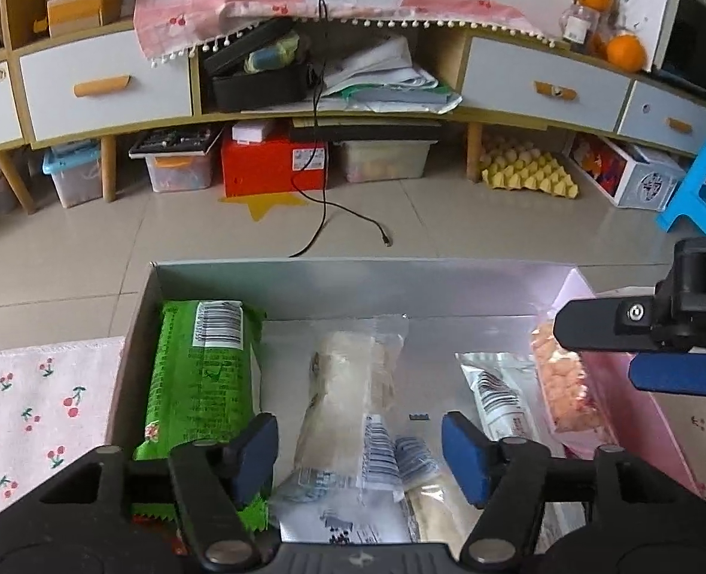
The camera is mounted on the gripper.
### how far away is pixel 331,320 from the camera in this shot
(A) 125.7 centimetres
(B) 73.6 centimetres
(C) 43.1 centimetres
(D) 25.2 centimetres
(D) 25.2 centimetres

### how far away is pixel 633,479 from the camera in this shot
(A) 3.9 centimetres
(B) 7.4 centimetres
(B) 7.4 centimetres

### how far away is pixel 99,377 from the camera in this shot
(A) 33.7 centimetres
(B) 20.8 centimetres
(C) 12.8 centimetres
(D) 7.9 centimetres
(B) 20.8 centimetres

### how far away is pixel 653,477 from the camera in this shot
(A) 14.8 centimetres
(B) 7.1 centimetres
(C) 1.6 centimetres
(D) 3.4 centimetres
(B) 7.1 centimetres

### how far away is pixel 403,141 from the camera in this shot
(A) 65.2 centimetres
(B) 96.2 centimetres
(B) 96.2 centimetres

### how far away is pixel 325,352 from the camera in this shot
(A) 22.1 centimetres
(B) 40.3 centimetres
(A) 22.1 centimetres

